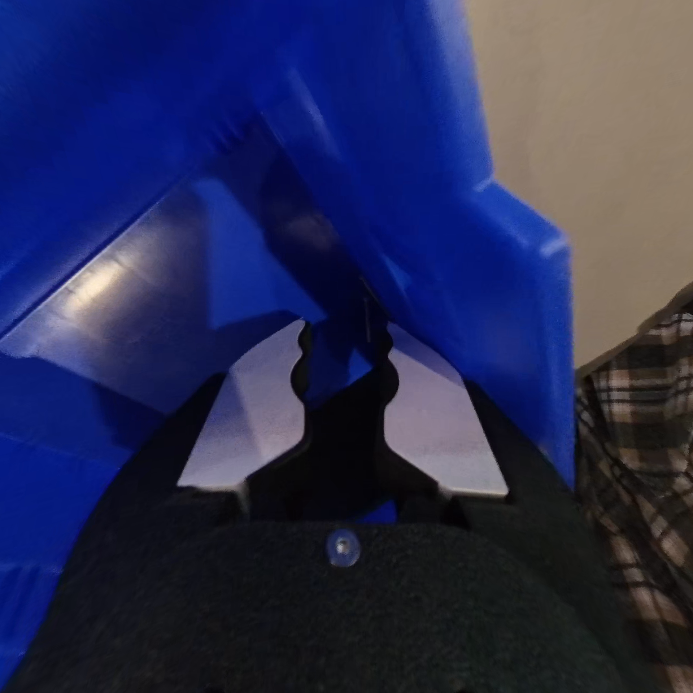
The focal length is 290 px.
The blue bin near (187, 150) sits 0.097 metres from the camera.
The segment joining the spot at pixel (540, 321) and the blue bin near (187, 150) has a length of 0.115 metres.
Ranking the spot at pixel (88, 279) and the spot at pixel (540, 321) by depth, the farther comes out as the spot at pixel (88, 279).
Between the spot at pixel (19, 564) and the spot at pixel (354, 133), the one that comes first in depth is the spot at pixel (354, 133).
